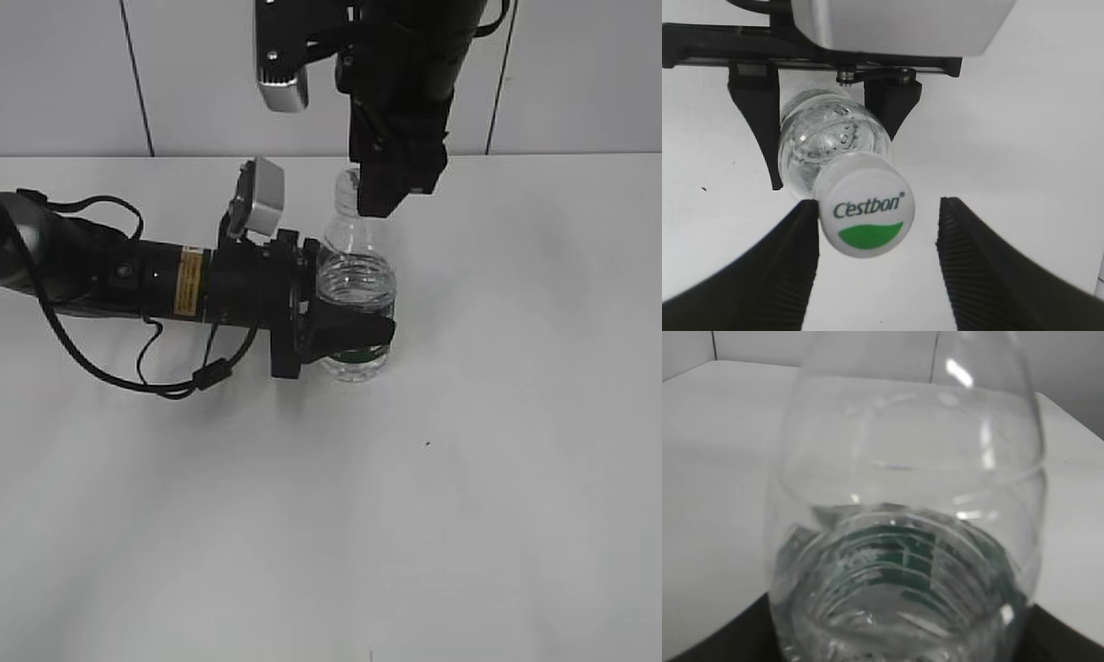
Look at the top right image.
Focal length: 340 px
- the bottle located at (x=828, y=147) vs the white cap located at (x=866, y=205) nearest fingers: the white cap
